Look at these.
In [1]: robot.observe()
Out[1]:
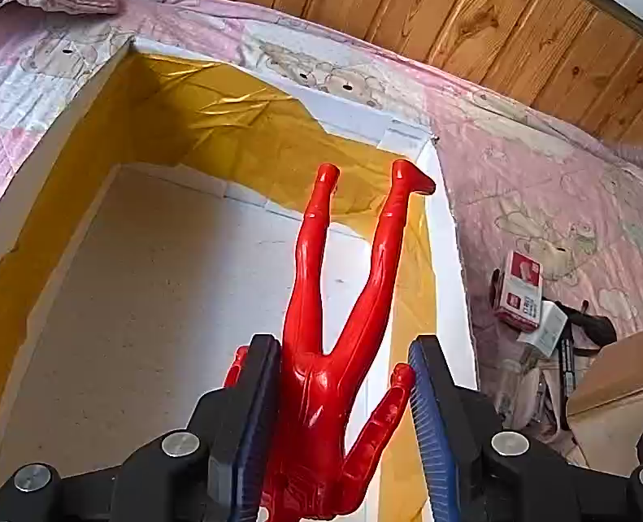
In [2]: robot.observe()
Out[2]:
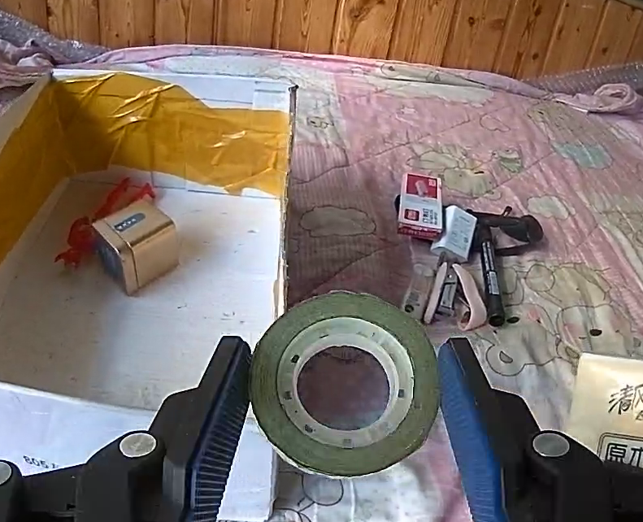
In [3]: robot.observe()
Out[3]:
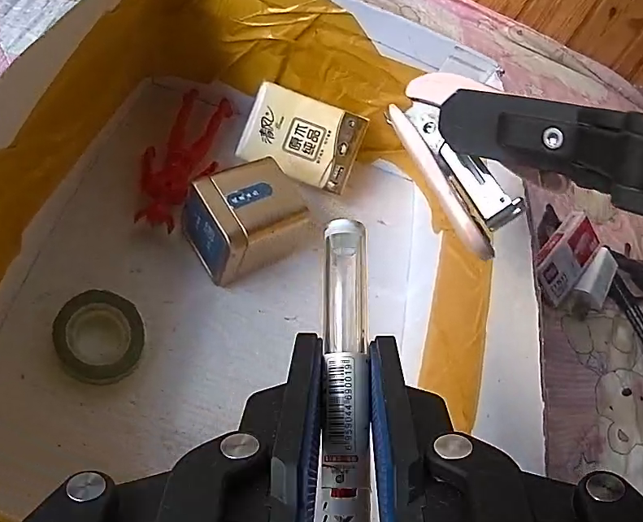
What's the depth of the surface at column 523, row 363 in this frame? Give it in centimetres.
About 17.3 cm.
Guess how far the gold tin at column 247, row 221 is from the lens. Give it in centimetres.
About 25.2 cm.
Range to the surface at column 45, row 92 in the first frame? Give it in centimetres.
About 40.8 cm.
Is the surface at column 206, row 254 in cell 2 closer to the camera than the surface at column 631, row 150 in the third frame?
Nope.
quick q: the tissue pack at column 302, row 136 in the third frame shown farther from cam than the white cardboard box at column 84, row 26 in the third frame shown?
Yep.
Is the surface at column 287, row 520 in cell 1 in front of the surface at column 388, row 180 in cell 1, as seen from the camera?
Yep.
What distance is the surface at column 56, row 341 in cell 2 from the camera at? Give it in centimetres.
About 32.3 cm.
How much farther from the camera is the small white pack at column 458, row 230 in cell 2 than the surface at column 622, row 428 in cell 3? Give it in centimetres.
12.1 cm.
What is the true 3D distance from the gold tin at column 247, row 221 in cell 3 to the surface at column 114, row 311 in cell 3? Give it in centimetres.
About 8.4 cm.
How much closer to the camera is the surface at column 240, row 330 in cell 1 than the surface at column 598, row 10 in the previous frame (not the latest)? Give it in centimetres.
35.6 cm.
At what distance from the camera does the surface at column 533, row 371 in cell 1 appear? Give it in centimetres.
About 37.4 cm.
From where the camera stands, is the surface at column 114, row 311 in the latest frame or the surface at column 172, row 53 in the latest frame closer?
The surface at column 114, row 311 in the latest frame.
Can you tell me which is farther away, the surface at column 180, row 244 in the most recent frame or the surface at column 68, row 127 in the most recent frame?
The surface at column 180, row 244 in the most recent frame.
